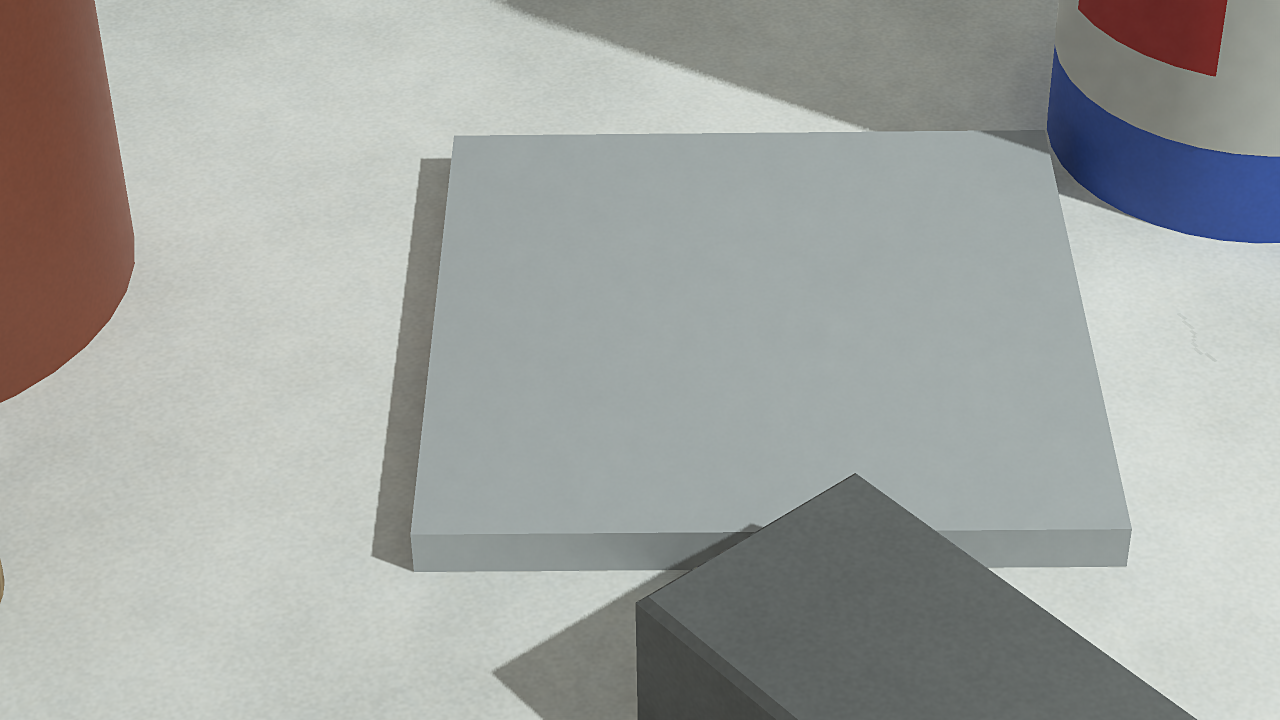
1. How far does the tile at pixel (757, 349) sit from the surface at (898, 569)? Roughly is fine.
0.06 m
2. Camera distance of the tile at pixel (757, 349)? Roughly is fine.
0.34 m
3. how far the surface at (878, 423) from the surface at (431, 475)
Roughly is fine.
0.06 m
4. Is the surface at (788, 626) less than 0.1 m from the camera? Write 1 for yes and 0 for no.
0
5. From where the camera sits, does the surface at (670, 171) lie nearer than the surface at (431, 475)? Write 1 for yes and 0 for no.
0
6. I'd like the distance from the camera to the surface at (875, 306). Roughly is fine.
0.34 m
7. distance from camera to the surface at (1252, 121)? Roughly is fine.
0.35 m
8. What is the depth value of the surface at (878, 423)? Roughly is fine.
0.32 m
